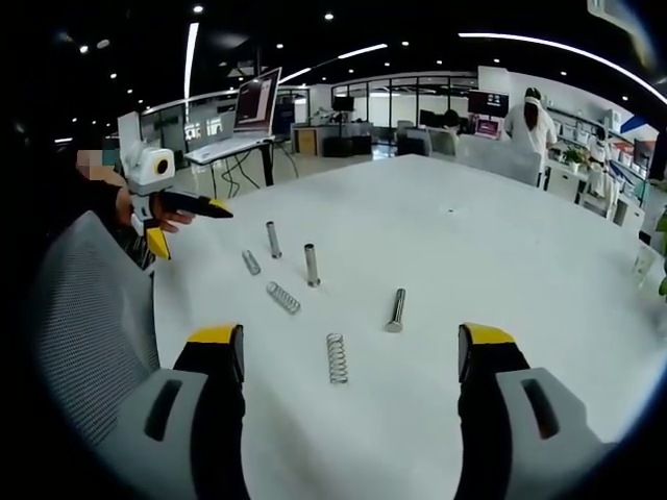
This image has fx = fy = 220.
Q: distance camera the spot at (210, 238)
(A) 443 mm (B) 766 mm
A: A
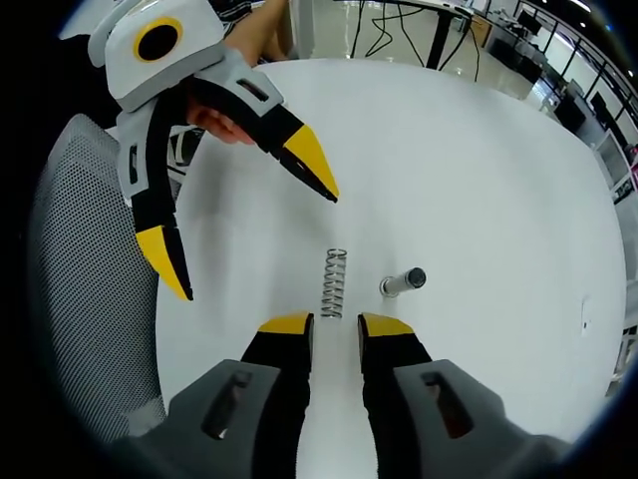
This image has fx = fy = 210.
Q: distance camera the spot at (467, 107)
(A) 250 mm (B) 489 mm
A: A
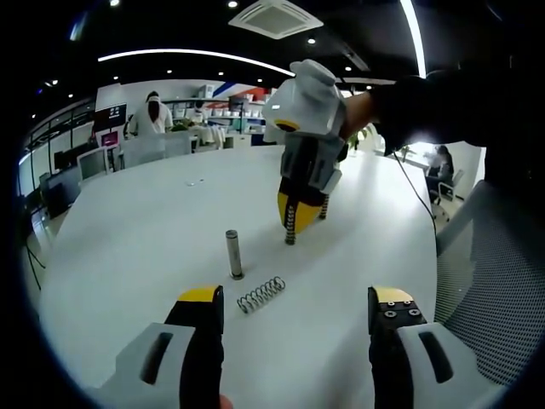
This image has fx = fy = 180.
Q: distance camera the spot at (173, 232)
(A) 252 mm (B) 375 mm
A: A
